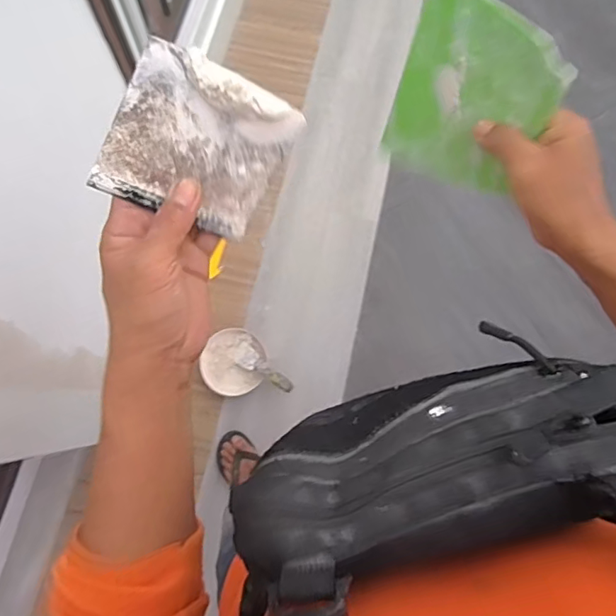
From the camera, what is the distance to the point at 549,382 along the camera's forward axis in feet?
1.049

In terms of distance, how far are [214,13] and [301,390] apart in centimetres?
106.0

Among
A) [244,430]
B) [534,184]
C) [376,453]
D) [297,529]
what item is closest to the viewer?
[297,529]

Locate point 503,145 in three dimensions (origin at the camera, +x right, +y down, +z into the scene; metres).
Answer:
(0.146, -0.124, 0.397)

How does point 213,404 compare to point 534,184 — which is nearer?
point 534,184

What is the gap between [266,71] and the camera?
1.656 m

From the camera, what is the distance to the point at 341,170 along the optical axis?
1.579 meters

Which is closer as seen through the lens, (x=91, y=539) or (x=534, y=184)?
(x=91, y=539)

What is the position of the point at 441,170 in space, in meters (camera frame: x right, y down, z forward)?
(0.120, -0.128, 0.478)

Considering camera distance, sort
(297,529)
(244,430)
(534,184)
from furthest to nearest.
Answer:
(244,430) → (534,184) → (297,529)

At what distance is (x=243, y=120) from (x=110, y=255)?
0.122 meters

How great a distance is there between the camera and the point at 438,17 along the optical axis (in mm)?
394

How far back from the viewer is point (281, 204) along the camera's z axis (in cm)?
153.6

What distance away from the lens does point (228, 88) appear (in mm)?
301

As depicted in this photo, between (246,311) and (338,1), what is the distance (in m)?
1.130

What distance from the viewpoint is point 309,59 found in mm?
1682

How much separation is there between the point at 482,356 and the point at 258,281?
63.6cm

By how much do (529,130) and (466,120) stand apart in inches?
2.09

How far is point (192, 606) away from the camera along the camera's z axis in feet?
1.196

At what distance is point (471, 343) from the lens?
4.811 feet

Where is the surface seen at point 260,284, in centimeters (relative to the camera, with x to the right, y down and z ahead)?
(-14.2, -7.5, 153.5)

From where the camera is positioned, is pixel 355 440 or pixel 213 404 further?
pixel 213 404

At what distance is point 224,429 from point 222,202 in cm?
119.2
